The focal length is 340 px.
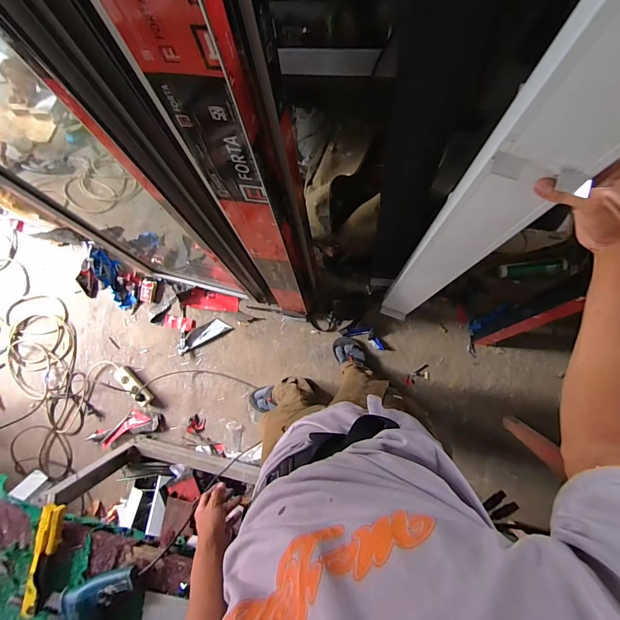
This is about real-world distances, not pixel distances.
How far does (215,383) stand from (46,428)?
762 mm

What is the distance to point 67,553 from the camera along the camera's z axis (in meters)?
0.783

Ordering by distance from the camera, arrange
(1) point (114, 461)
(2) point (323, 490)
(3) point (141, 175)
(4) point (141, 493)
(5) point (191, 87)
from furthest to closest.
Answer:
(4) point (141, 493) > (1) point (114, 461) > (3) point (141, 175) > (5) point (191, 87) > (2) point (323, 490)

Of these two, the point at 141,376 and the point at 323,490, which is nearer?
the point at 323,490

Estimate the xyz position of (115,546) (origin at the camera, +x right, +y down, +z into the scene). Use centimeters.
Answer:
(-44.4, 53.8, 77.3)

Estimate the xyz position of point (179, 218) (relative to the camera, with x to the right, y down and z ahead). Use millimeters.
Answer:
(-269, -190, 697)

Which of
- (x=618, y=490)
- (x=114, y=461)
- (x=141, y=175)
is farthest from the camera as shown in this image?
(x=114, y=461)

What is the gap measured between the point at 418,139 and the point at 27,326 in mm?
1744

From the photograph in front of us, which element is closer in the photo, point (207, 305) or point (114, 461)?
point (114, 461)

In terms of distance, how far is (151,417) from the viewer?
144.3 cm

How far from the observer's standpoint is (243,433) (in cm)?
140.2

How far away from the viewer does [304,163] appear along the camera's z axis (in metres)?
1.254

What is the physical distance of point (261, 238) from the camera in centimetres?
75.2

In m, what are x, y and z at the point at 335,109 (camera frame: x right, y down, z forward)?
(0.079, -0.622, 1.037)

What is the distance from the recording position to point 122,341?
1.467m

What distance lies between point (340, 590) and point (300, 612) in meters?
0.038

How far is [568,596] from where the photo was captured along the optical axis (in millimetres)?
177

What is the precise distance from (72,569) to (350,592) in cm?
90.1

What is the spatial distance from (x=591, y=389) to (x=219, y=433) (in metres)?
1.324

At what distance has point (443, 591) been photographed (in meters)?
0.193

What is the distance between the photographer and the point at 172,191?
63.5 cm

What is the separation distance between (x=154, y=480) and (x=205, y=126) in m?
1.360

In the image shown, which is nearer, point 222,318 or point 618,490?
point 618,490
